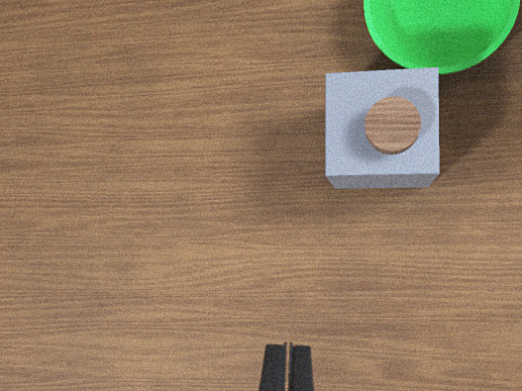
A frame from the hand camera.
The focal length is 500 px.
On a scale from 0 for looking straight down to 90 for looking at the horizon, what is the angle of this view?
about 15 deg

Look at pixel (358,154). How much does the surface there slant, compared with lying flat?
about 0 deg

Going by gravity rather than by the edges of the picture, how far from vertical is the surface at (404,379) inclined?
about 90 deg

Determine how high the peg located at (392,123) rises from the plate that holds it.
about 1.1 cm

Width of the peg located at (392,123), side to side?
about 2.9 cm

